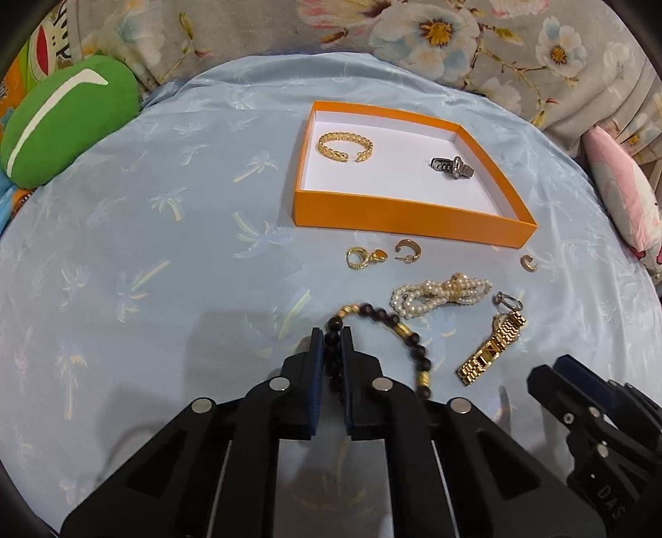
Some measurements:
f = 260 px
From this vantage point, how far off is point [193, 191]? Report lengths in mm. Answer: Point [193, 191] sits about 195 mm away.
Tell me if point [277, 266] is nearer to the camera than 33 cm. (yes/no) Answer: Yes.
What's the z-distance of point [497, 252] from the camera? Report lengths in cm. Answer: Somewhere near 18.4 cm.
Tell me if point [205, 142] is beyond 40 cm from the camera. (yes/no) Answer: No.
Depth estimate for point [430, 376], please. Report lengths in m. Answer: About 0.120 m.
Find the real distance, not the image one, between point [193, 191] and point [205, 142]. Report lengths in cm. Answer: I get 10.6 cm.
